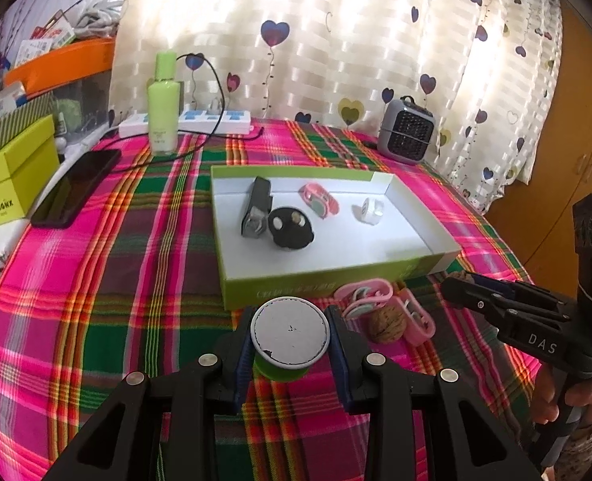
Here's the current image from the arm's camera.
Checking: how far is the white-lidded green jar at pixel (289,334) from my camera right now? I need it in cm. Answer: 9.4 cm.
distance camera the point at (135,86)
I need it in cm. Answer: 39.4 cm.
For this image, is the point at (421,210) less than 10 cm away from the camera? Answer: Nope.
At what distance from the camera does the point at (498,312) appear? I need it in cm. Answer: 11.1 cm.
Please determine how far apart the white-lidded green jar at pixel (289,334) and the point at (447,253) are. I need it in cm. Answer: 19.7 cm.
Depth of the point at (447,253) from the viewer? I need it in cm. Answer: 21.4 cm.
